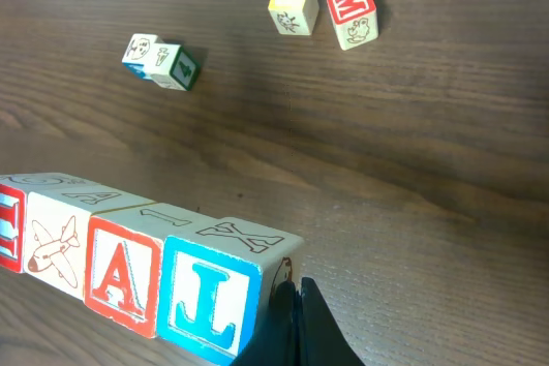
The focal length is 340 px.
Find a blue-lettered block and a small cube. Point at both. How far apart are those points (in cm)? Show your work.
Blue-lettered block: pixel (143, 40), depth ~ 29.9 cm
Small cube: pixel (290, 19), depth ~ 26.9 cm
Offset in the image plane ~ 13.2 cm
Depth offset = 29.9 - 26.9 = 3.0 cm
Distance = sqrt(offset in the image plane**2 + depth offset**2) = sqrt(13.2**2 + 3.0**2) = 13.5 cm
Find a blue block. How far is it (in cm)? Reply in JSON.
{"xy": [210, 280], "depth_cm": 8.5}
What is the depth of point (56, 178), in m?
0.135
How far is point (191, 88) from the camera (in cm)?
30.6
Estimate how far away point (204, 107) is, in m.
0.296
